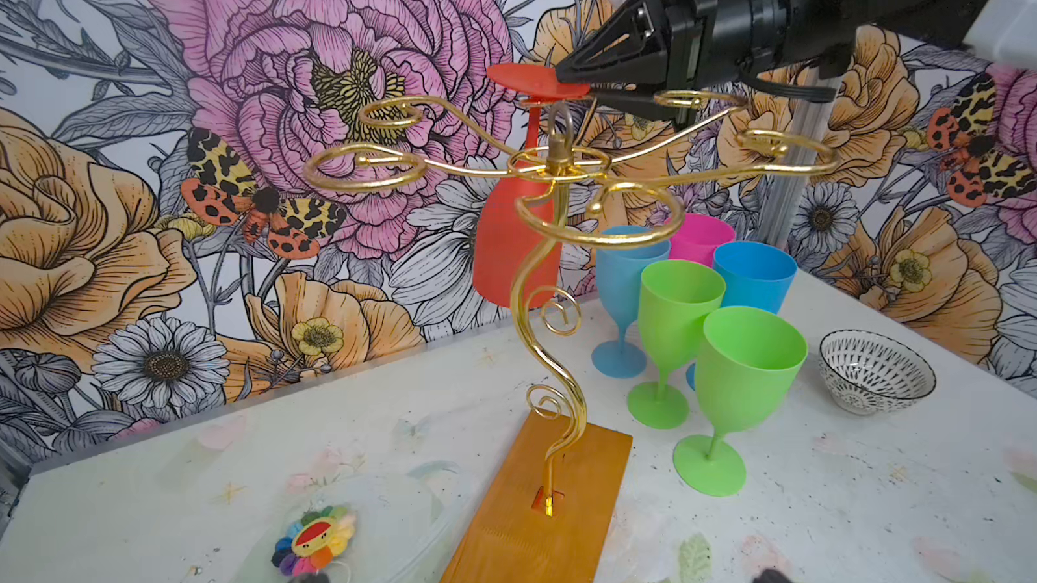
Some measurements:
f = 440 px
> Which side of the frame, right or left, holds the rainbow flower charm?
Left.
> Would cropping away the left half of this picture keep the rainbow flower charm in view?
No.
